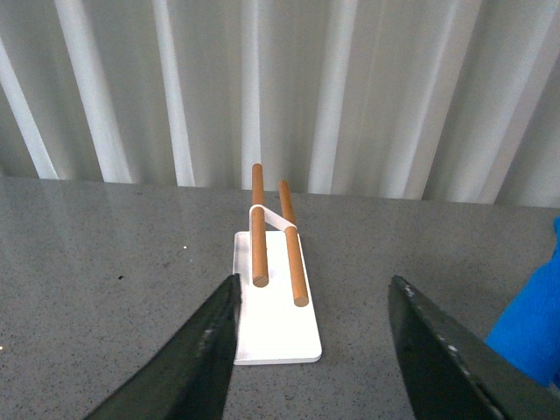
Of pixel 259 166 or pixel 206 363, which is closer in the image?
pixel 206 363

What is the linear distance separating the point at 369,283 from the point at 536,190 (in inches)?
19.51

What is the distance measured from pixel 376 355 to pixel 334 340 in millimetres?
49

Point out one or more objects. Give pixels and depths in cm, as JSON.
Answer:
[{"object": "white tray", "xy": [275, 338], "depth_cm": 40.8}]

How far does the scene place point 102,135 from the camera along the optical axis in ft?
2.212

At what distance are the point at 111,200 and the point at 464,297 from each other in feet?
2.080

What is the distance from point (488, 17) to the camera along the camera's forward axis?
56.3 centimetres

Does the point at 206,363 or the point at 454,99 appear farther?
the point at 454,99

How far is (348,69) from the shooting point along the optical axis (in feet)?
1.939

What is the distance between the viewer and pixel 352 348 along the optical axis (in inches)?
15.85

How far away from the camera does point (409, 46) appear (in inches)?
23.41

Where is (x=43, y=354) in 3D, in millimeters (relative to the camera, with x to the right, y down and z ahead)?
(-261, 154, 382)

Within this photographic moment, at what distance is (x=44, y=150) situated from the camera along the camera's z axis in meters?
0.694

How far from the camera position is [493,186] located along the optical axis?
716mm

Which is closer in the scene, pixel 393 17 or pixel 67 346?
pixel 67 346

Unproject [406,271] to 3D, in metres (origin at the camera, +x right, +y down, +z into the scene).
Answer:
(0.192, 0.086, 0.528)

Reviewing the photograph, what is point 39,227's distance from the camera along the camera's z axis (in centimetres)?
59.1

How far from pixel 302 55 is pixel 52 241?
0.520m
